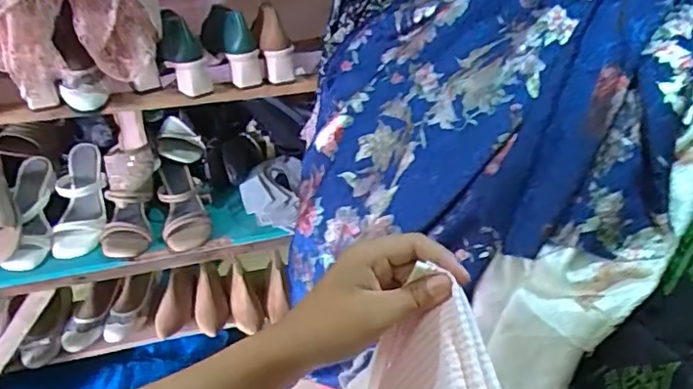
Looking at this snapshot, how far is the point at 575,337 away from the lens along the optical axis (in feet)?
2.038

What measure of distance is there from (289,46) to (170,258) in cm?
44.8

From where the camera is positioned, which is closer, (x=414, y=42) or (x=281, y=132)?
(x=414, y=42)

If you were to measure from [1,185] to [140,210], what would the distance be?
0.837 ft

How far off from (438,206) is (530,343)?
19.8cm

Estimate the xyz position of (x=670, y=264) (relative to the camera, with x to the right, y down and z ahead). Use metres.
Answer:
(0.340, 0.073, 0.604)

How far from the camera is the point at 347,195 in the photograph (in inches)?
30.94

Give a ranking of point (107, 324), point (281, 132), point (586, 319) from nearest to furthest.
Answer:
1. point (586, 319)
2. point (281, 132)
3. point (107, 324)

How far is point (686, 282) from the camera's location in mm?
595

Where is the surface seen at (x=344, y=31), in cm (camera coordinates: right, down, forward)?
(-0.4, -27.0, 95.5)

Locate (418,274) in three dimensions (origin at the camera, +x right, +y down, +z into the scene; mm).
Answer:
(45, 50, 358)

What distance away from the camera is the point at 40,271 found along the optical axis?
1033 millimetres

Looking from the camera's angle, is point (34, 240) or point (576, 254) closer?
point (576, 254)

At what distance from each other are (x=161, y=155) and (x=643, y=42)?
0.864m

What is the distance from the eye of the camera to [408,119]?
759mm

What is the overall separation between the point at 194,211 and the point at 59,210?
0.250m

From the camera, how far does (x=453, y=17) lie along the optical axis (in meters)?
0.785

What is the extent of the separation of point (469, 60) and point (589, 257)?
0.949 ft

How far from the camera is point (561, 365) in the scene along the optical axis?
67.3 cm

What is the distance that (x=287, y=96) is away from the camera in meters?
1.114

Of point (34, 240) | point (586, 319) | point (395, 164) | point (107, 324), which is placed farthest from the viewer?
point (107, 324)

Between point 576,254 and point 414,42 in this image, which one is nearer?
point 576,254

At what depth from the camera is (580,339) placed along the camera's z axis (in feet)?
2.043
